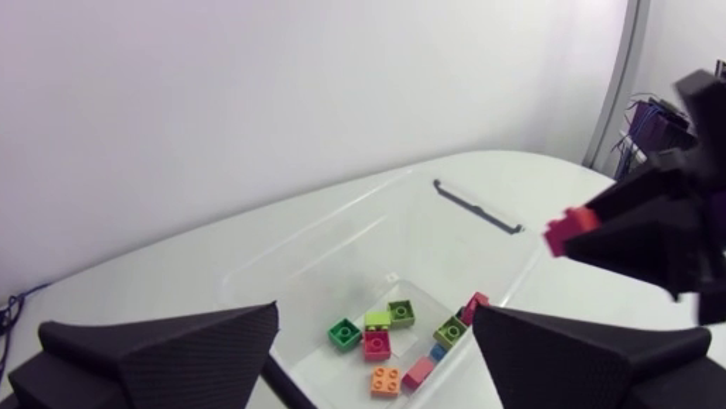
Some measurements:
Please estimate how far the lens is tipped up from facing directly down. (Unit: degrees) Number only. 52
